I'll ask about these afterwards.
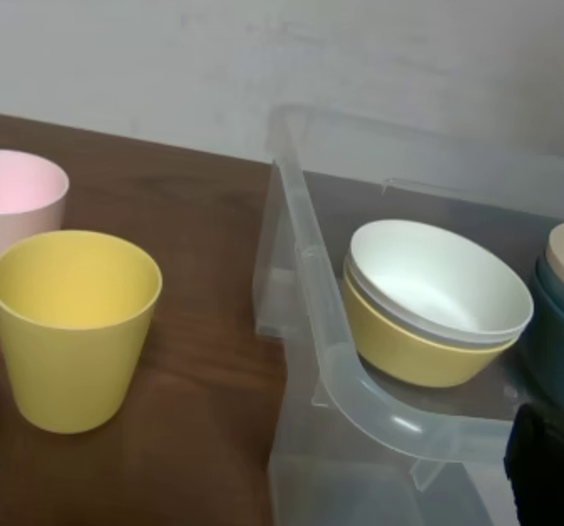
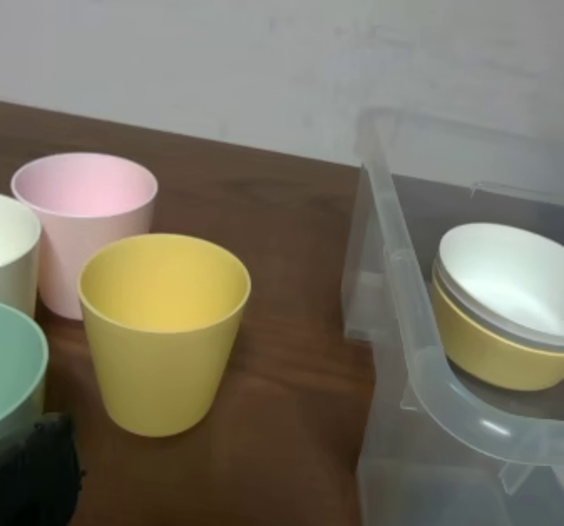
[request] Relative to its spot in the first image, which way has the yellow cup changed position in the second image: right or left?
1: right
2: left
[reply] 1
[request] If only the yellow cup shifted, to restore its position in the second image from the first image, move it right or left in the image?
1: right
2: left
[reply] 1
